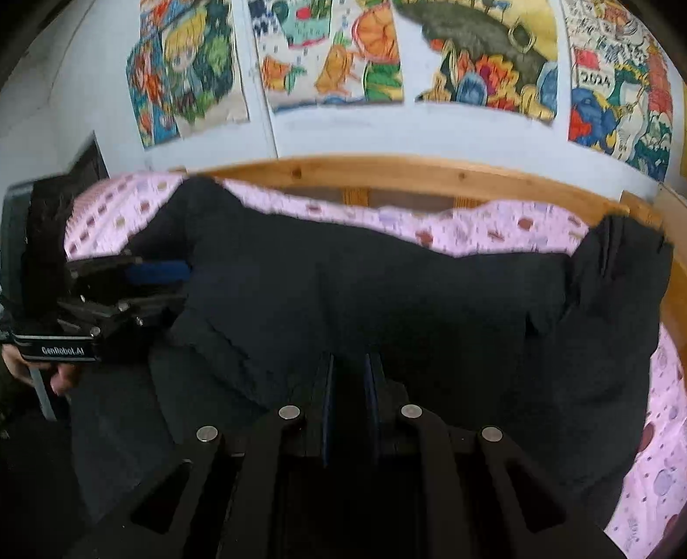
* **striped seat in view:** Nope
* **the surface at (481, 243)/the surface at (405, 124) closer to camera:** surface at (481, 243)
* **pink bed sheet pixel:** (483, 228)
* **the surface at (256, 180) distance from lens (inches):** 18.9
